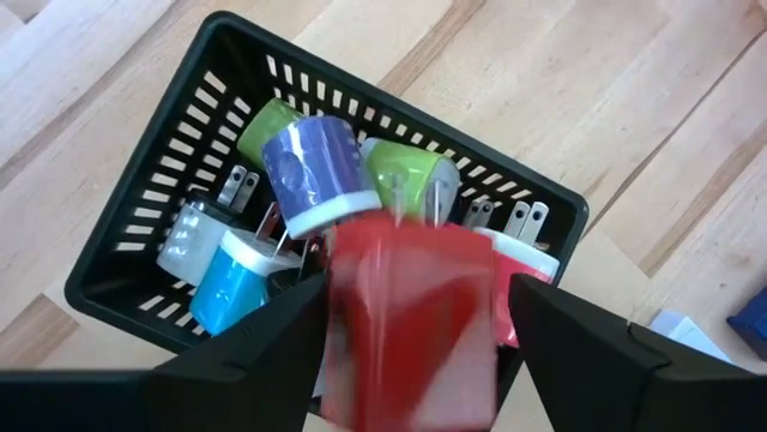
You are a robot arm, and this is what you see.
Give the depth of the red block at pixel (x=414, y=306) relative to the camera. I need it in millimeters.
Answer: 94
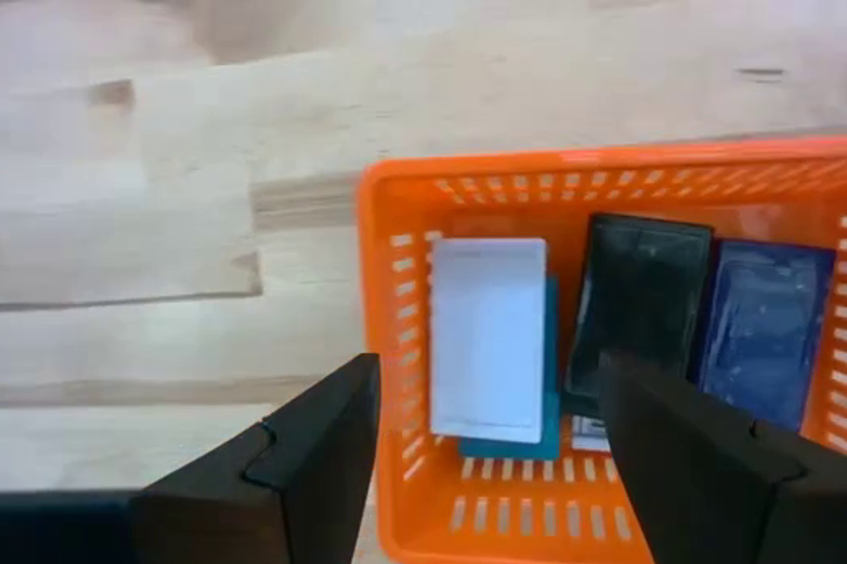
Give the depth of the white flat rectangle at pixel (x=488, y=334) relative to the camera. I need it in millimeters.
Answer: 163
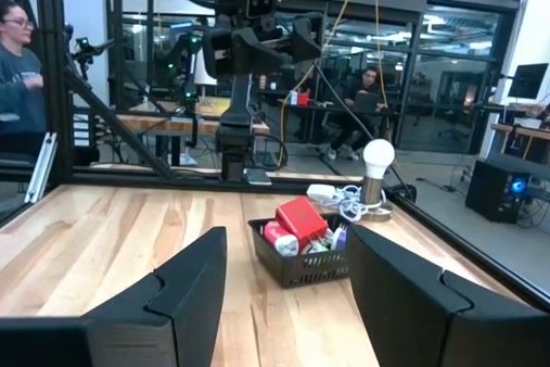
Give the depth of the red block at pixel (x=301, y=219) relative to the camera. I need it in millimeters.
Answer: 453
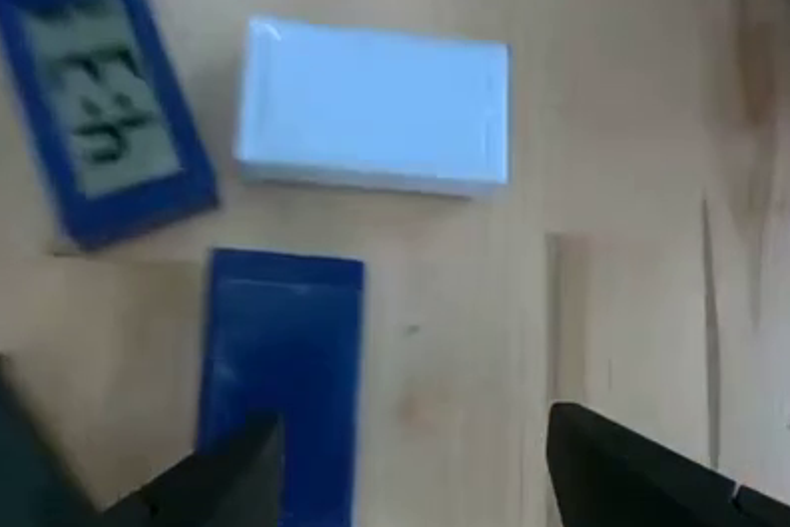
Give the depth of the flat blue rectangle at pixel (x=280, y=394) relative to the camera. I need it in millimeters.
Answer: 138
